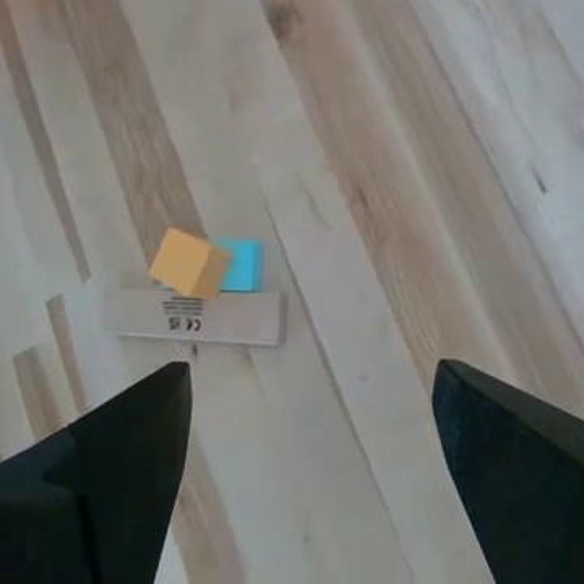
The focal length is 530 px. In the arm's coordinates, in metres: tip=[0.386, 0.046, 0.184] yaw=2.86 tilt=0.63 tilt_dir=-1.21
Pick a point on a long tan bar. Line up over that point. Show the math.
Long tan bar: pixel (192, 318)
Where the gripper would land: (425, 373)
Gap right in the image ≈ -0.132 m
Gap up in the image ≈ 0.032 m
Image right, in the arm's axes = (cos(yaw), sin(yaw)) = (cos(2.86), sin(2.86)) = (-0.961, 0.278)
Image up, in the arm's axes = (-sin(yaw), cos(yaw)) = (-0.278, -0.961)
Move = gap right × image right + gap up × image up = -0.132 × (-0.961, 0.278) + 0.032 × (-0.278, -0.961) = (0.118, -0.067) m
Target = tip + move = (0.386, 0.046) + (0.118, -0.067) = (0.504, -0.021) m
Length of the move = √(0.118² + (-0.067)²) = 0.136 m
Lined up before moving (within 0.02 m)? 0.136 ≥ 0.02, so no
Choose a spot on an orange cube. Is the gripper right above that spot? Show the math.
Orange cube: pixel (184, 260)
Where the gripper would land: (425, 373)
Gap right in the image ≈ -0.118 m
Gap up in the image ≈ 0.060 m
Image right, in the arm's axes = (cos(yaw), sin(yaw)) = (cos(2.86), sin(2.86)) = (-0.961, 0.278)
Image up, in the arm's axes = (-sin(yaw), cos(yaw)) = (-0.278, -0.961)
Move = gap right × image right + gap up × image up = -0.118 × (-0.961, 0.278) + 0.060 × (-0.278, -0.961) = (0.097, -0.090) m
Target = tip + move = (0.386, 0.046) + (0.097, -0.090) = (0.483, -0.044) m
Length of the move = √(0.097² + (-0.090)²) = 0.132 m
Lined up (within 0.02 m)? 0.132 ≥ 0.02, so no
